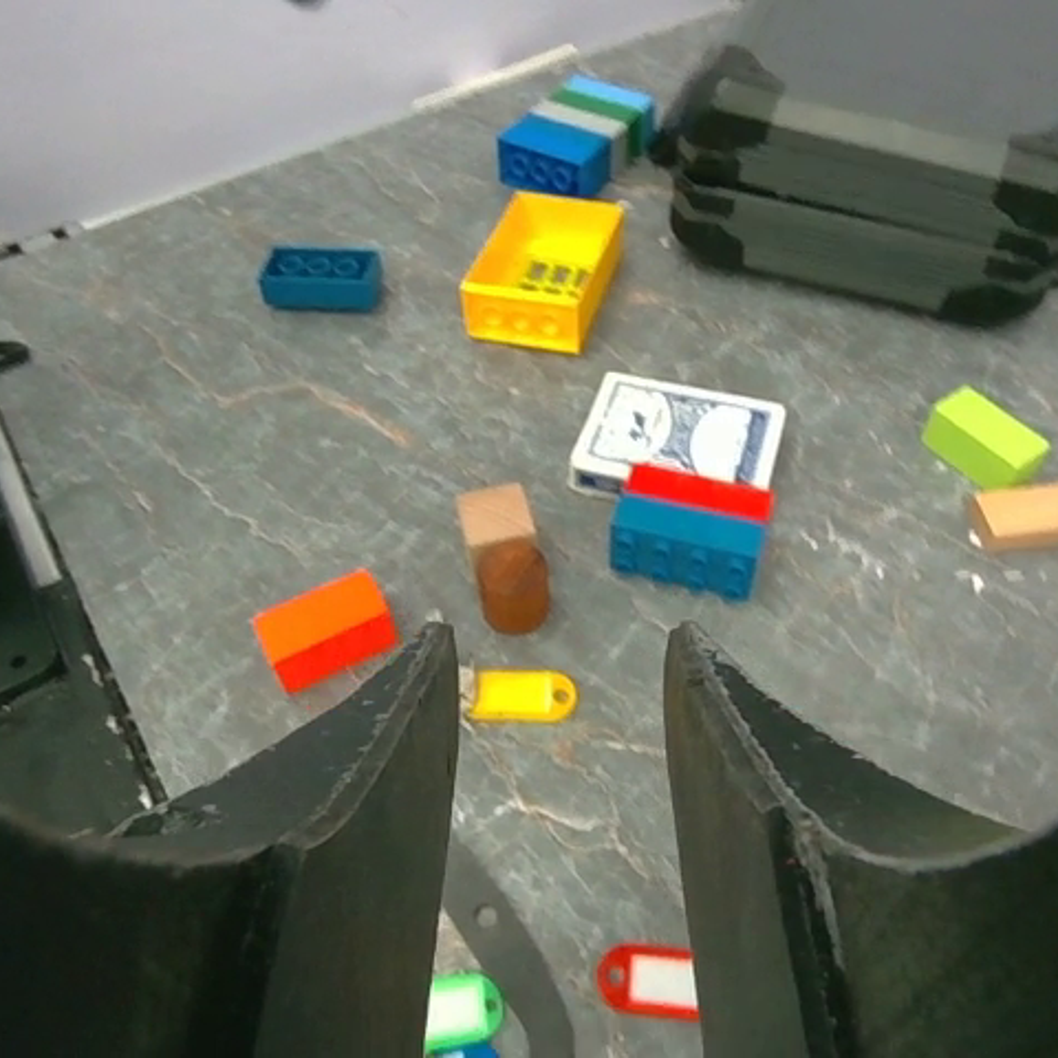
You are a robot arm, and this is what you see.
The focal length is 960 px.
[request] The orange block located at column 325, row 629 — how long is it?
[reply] Maybe 4.9 cm.
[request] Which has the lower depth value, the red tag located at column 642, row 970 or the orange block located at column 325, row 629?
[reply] I'd say the red tag.
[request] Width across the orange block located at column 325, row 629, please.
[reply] Just about 3.3 cm.
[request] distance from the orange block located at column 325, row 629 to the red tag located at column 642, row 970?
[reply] Somewhere around 17.5 cm.
